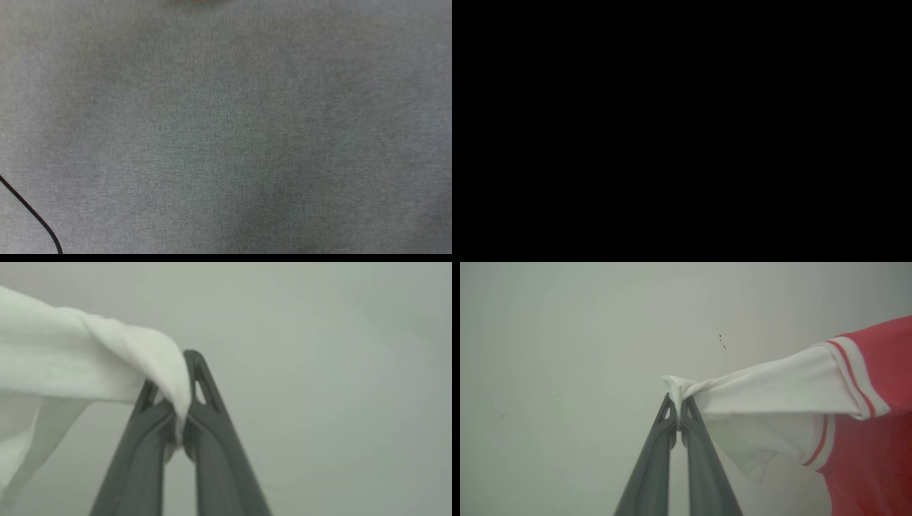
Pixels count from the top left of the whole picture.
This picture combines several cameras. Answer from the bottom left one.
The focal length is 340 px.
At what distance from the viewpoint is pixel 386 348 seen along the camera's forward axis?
441mm

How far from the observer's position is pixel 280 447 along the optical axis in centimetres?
48.7

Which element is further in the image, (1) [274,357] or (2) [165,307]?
(1) [274,357]

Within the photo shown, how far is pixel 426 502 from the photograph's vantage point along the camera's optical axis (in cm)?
62.2

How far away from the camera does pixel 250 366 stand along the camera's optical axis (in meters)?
0.409

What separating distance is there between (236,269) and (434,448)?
41.7cm

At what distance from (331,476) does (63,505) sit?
38.5cm

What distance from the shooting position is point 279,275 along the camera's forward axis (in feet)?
1.187

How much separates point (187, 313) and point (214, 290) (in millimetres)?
37

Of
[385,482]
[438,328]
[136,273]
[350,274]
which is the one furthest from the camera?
[385,482]

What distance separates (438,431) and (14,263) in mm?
593

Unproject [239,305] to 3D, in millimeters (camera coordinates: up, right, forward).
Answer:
(92, 15, 367)

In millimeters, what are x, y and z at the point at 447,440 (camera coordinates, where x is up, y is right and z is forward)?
(-73, 321, 553)

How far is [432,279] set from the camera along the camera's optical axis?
409mm

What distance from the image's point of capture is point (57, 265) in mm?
301

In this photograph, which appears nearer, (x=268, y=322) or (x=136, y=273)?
(x=136, y=273)

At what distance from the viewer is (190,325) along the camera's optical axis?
0.365 metres

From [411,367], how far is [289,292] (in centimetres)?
20.5

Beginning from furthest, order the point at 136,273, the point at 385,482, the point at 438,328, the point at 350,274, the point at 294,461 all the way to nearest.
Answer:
the point at 385,482 → the point at 294,461 → the point at 438,328 → the point at 350,274 → the point at 136,273

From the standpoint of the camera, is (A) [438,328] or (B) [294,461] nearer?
(A) [438,328]

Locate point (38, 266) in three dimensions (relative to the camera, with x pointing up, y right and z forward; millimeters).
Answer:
(119, -184, 297)

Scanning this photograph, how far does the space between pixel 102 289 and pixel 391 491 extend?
1.742 feet

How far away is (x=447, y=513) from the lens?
0.653m
